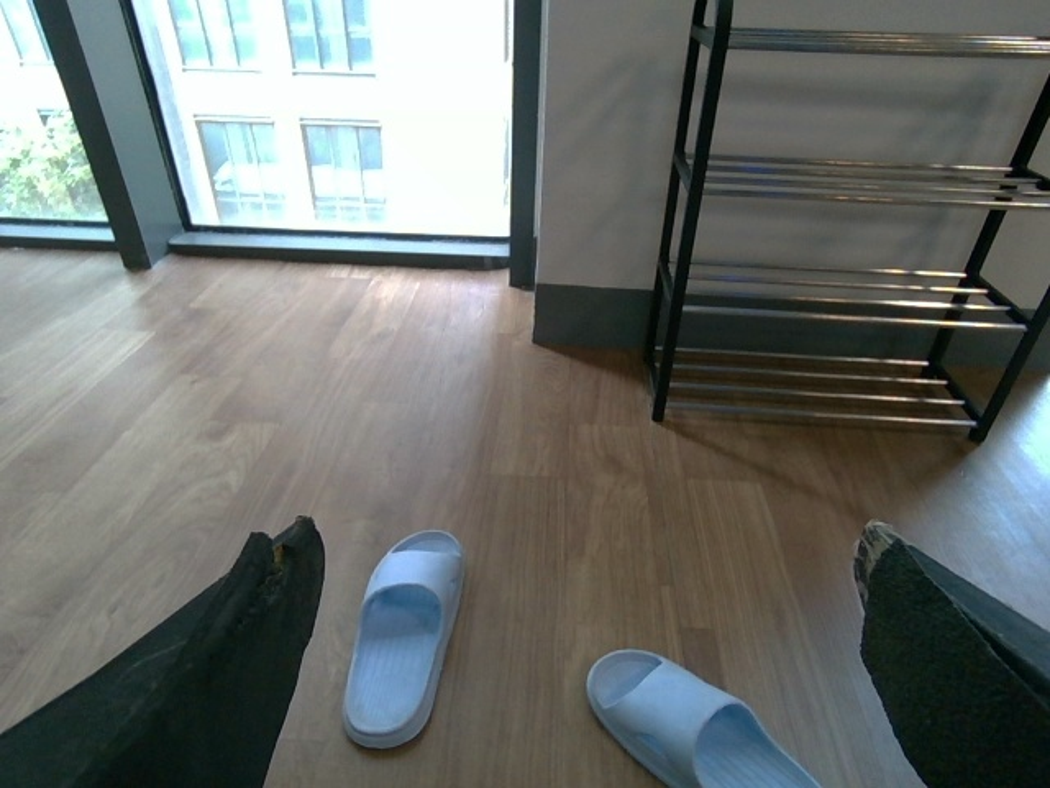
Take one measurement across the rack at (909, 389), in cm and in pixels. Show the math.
True size ≈ 55.4 cm
Opposite edges: (664, 207), (992, 246)
Size in pixels = √((992 - 664)² + (246 - 207)²) = 330 px
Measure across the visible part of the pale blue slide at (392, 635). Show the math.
True size ≈ 9.2 cm
Opposite edges: (358, 627), (445, 649)
Size in pixels = √((445 - 358)² + (649 - 627)²) = 90 px
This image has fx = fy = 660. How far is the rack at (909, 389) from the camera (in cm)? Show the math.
Distance = focal length · true size / size in pixels = 660 · 55.4 / 330 = 110.8 cm
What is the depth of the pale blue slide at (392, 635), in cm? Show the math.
Distance = focal length · true size / size in pixels = 660 · 9.2 / 90 = 67.5 cm
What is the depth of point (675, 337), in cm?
98.9
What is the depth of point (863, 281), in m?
1.163
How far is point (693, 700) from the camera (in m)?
0.551
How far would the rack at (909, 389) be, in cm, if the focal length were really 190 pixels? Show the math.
Distance = focal length · true size / size in pixels = 190 · 55.4 / 330 = 31.9 cm
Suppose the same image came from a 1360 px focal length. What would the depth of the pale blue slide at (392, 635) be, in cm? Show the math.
Distance = focal length · true size / size in pixels = 1360 · 9.2 / 90 = 139.0 cm
